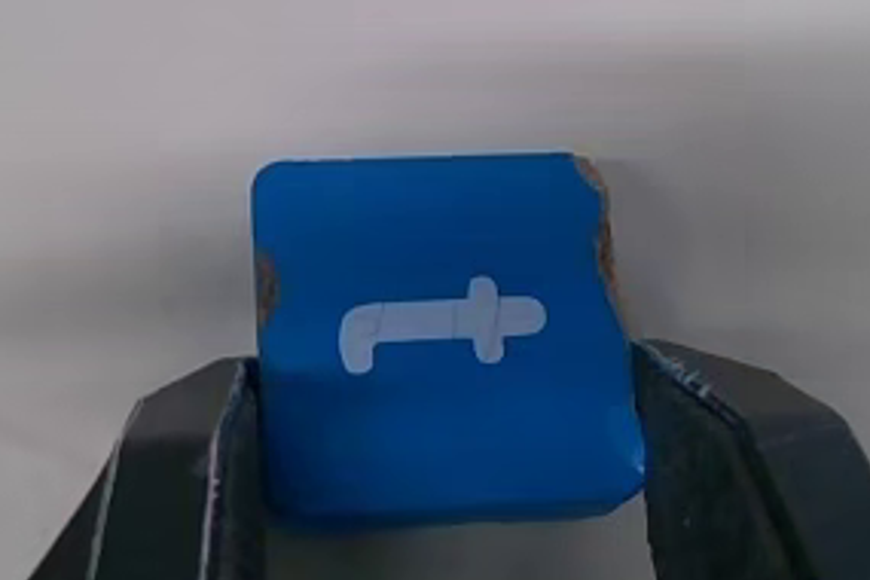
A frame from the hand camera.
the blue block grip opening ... 1.2 inches
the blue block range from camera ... 3.9 inches
